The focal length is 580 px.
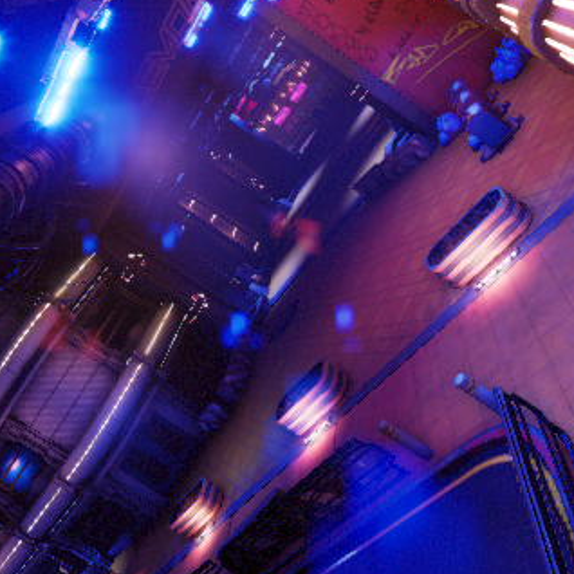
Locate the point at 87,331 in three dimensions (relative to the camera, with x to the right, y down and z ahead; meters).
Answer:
(-8.94, 1.94, 24.61)

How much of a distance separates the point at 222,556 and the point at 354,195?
18.3 metres

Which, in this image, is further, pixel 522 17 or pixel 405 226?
pixel 405 226

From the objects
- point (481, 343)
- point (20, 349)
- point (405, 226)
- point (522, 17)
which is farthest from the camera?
point (20, 349)

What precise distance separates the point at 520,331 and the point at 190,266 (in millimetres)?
23226

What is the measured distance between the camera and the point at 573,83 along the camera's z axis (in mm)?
15232

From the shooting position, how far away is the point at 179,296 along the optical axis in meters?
28.7

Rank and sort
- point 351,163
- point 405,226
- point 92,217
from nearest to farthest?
point 405,226
point 92,217
point 351,163

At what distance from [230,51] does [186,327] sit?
1328cm

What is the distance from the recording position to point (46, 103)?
4716 millimetres

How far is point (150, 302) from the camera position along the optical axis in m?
28.7

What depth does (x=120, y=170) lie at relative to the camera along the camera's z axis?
79.7 feet

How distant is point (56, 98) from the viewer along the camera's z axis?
4693 millimetres

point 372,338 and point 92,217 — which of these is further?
point 92,217

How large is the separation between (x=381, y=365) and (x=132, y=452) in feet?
46.0

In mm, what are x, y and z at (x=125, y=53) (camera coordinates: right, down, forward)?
(-6735, -9664, 22862)

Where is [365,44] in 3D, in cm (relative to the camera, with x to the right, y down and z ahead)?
(252, -831, 2019)

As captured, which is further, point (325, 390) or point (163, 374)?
point (163, 374)

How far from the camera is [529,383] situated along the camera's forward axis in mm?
10022

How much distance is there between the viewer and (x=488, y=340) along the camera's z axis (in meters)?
11.7

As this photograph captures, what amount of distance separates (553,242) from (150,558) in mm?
18238

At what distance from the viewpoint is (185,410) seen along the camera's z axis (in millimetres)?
25197

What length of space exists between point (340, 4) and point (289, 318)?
12.0 m
